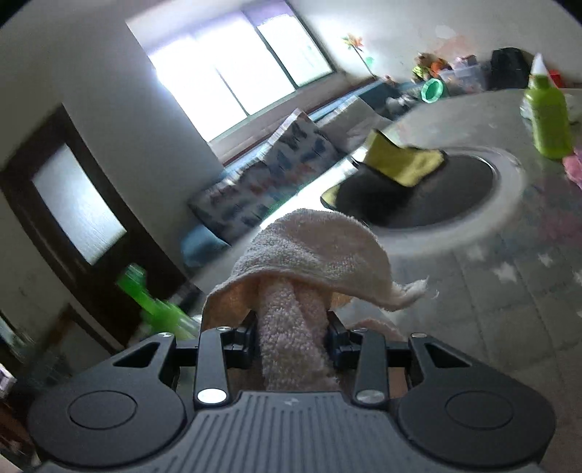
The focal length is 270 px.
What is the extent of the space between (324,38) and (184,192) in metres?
2.56

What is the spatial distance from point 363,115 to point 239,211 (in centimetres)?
135.9

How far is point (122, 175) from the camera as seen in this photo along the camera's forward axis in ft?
5.41

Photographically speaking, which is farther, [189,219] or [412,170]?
[189,219]

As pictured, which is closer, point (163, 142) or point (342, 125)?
point (163, 142)

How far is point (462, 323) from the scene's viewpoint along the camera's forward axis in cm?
17.9

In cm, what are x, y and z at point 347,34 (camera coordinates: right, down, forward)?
(64.5, -242.1, 223.7)

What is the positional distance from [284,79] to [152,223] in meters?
2.19

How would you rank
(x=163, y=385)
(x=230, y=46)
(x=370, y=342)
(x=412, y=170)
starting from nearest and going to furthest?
(x=163, y=385), (x=370, y=342), (x=412, y=170), (x=230, y=46)

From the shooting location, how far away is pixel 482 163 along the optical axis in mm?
330

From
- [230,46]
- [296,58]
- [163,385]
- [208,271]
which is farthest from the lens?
[296,58]

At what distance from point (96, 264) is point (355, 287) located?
7.842 feet

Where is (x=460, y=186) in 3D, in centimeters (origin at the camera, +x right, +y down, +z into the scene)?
(24.6, -9.2, 32.3)

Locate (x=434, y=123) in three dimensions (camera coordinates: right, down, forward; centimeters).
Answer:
(37.7, -32.8, 56.9)

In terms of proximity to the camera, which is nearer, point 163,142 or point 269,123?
point 163,142

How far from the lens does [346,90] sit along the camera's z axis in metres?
2.57

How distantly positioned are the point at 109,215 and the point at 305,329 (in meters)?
2.32

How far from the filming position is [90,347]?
65.82 inches

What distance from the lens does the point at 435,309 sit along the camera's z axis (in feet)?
0.68

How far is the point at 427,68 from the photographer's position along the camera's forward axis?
185.0 centimetres

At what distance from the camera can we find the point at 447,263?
0.778ft

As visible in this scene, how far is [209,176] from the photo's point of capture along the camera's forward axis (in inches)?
76.76

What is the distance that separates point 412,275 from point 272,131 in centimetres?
242.6
